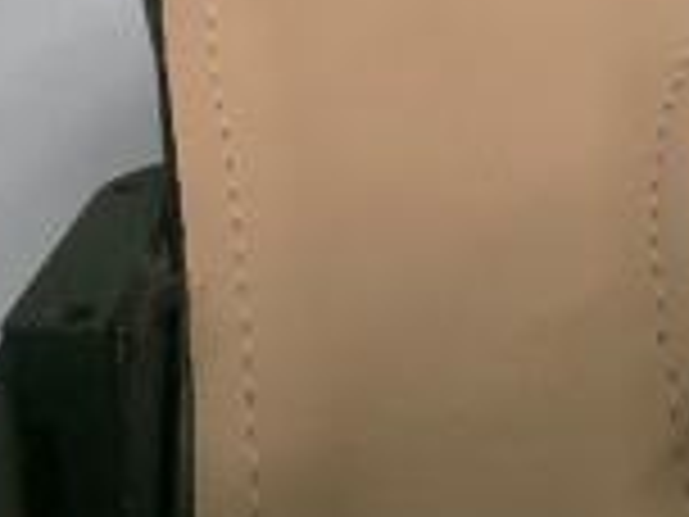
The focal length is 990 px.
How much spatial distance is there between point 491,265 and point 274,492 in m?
0.03

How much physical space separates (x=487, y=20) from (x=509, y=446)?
0.04 m

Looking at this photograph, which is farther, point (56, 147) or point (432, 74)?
point (56, 147)

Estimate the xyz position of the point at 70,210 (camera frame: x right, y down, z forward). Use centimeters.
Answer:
(-5.3, -0.9, 19.2)

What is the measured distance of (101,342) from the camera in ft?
0.24

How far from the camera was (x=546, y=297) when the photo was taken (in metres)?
0.08

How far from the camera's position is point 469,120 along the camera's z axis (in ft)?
0.27

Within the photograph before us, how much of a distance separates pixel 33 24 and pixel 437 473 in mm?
149

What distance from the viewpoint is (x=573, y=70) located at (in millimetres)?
82

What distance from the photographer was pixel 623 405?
8.1 cm

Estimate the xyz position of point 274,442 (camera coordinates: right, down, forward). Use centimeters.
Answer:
(-0.6, 1.5, 8.3)

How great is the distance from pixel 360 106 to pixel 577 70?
19 mm

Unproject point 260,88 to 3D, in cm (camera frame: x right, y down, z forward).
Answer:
(-0.7, -1.5, 8.5)

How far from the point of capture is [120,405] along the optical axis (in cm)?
7.5

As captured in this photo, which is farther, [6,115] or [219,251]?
[6,115]

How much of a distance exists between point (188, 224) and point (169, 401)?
0.01m

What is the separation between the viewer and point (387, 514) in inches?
3.18

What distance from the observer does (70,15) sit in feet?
0.65

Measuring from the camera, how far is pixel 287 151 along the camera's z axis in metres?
0.09

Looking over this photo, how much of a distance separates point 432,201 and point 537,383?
1.8 centimetres

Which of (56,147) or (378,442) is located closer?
(378,442)
